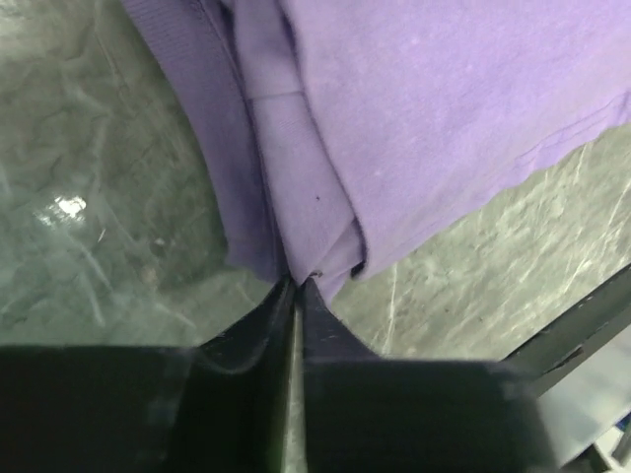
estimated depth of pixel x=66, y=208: 11.7 centimetres
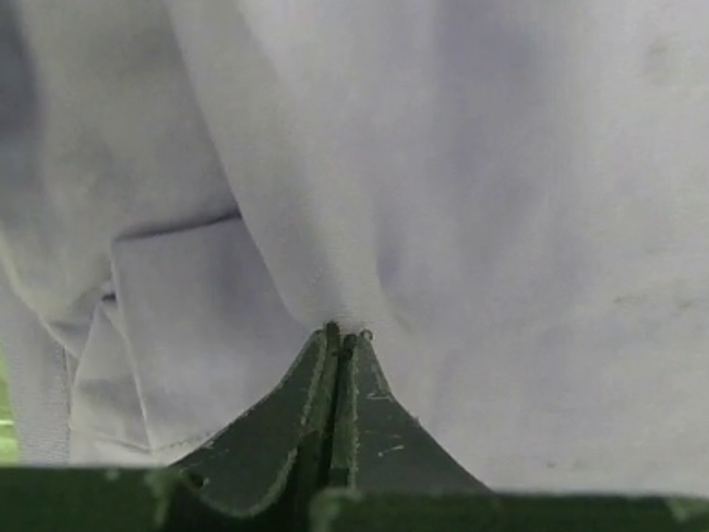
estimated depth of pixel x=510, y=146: 17.6 centimetres
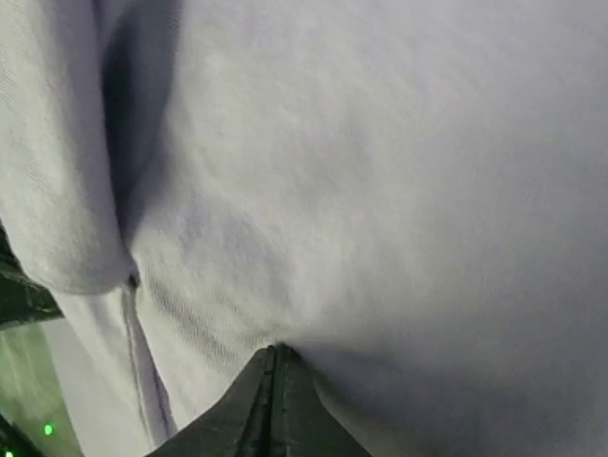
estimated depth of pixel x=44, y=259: 15.1 centimetres
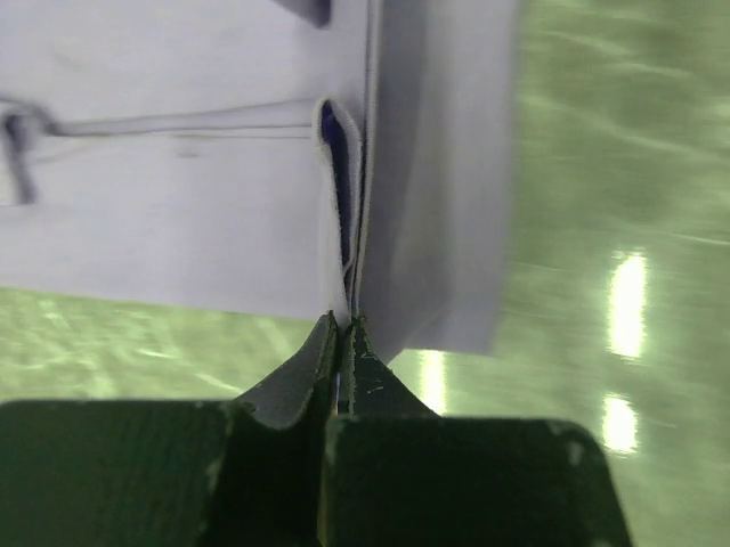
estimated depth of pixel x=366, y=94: 21.8 centimetres
